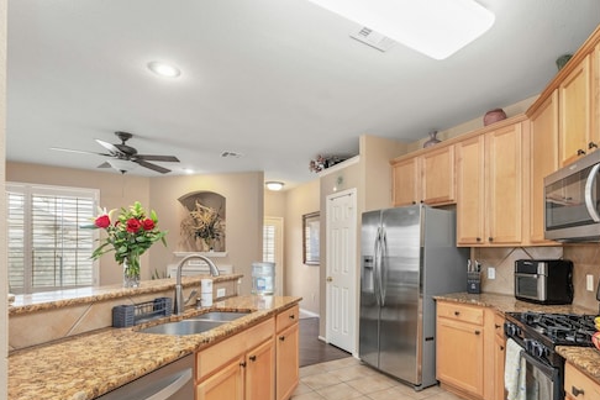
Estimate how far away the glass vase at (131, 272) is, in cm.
209.6
